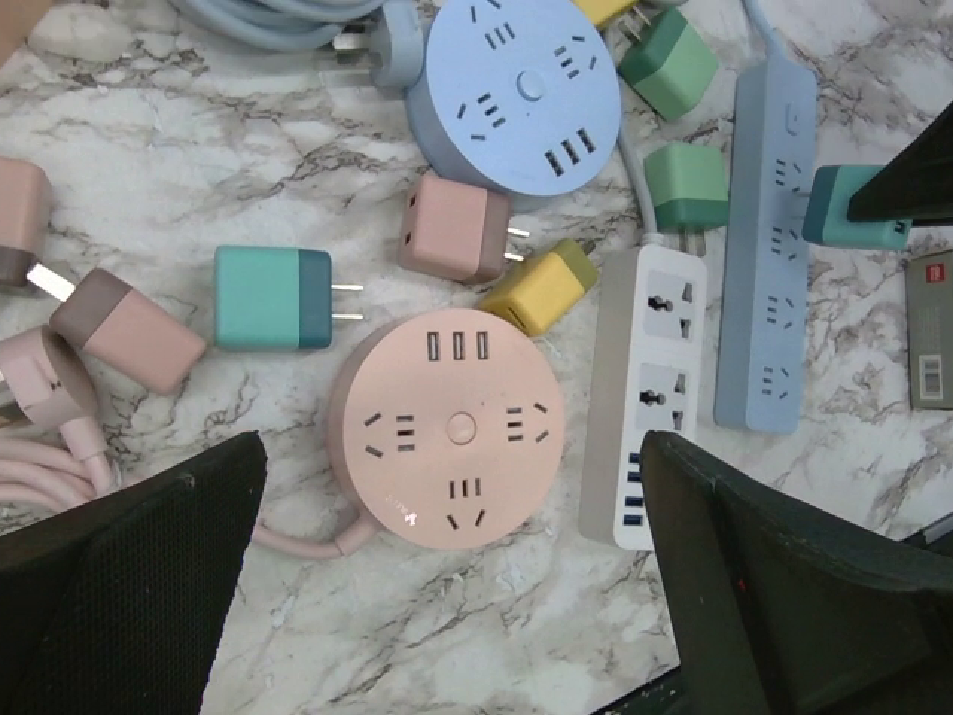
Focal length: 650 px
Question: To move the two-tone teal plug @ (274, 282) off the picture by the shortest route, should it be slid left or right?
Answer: left

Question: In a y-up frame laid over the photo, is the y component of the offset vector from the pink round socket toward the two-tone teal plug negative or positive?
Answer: positive

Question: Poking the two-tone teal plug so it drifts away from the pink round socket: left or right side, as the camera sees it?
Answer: right

